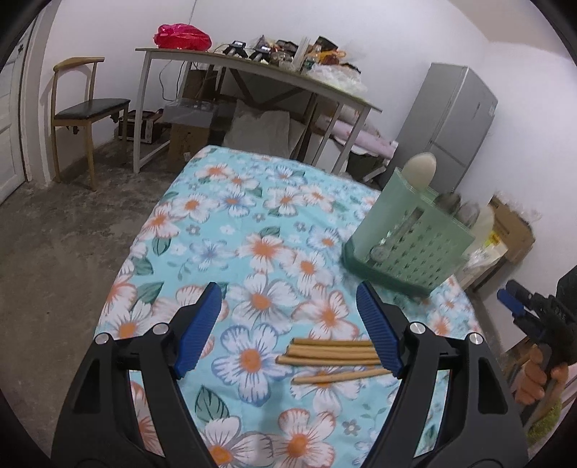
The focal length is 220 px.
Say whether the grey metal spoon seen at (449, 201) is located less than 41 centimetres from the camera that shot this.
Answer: Yes.
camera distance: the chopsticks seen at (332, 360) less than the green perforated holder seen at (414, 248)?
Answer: Yes.
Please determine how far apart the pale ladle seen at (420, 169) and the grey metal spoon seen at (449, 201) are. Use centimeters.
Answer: Around 5.1 centimetres.
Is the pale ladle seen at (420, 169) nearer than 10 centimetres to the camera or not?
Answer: No.
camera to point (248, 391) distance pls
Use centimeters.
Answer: Roughly 13.7 centimetres.
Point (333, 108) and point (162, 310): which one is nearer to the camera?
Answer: Point (162, 310) is closer to the camera.
